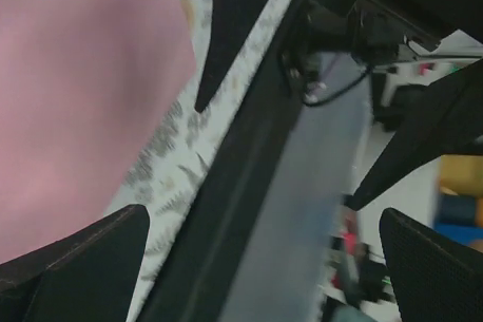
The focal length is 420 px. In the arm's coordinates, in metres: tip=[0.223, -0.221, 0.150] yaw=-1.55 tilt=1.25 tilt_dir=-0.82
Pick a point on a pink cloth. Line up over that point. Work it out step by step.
Pink cloth: pixel (64, 58)
Where the gripper would land: (16, 179)
Offset right in the picture ~ 0.032 m
Offset up in the picture ~ 0.059 m
Picture right, in the arm's axes = (cos(yaw), sin(yaw)) = (cos(-1.55), sin(-1.55)) = (0.021, -1.000)
Picture up, in the arm's axes = (-sin(yaw), cos(yaw)) = (1.000, 0.021)
Move = offset right * picture right + offset up * picture up = 0.032 * (0.021, -1.000) + 0.059 * (1.000, 0.021) = (0.060, -0.031) m
Target = tip + move = (0.223, -0.221) + (0.060, -0.031) = (0.283, -0.252) m
Length of the move = sqrt(0.060**2 + (-0.031)**2) = 0.068 m
Lined up before the move (within 0.02 m)? 0.068 >= 0.02, so no
